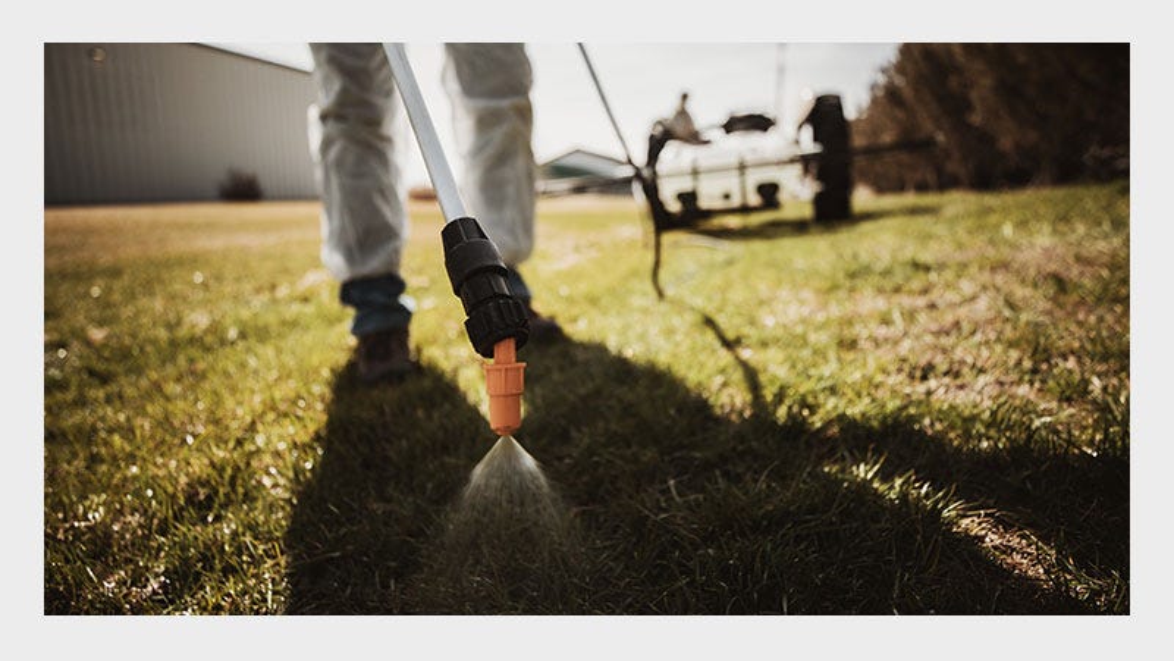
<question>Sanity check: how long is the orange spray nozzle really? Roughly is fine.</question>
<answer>2 inches</answer>
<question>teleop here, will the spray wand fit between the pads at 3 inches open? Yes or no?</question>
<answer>Yes</answer>
